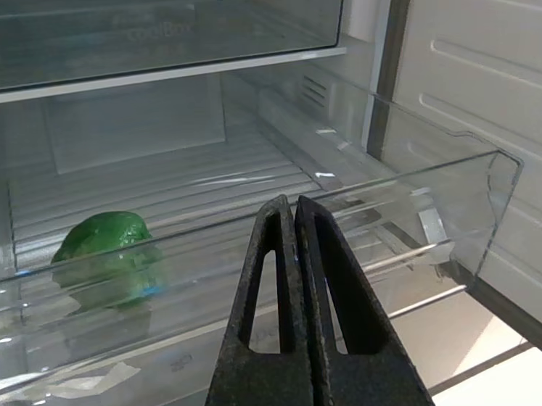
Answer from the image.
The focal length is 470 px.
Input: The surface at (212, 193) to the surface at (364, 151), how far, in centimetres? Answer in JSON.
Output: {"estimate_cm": 17.5}
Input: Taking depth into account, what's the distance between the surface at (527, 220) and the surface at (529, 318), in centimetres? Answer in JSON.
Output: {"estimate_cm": 8.9}
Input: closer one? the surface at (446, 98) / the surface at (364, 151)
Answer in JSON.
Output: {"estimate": "surface at (446, 98)"}
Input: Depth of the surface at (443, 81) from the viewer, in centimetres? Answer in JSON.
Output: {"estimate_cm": 42.6}
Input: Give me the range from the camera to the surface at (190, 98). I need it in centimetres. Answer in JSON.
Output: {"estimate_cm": 58.3}
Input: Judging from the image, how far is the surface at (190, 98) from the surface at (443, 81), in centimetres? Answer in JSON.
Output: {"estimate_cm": 30.0}
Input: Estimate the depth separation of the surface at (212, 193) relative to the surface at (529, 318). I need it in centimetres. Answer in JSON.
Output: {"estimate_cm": 12.8}
